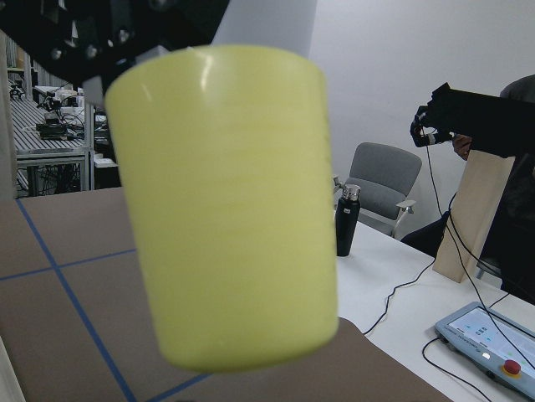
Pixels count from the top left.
Q1. gripper aperture needed for the cup located at (x=220, y=127) in millimetres? Digits only.
A1. 67

Q2. Actual length of the cup located at (x=220, y=127), please. In millimetres, please. Digits only.
A2. 94

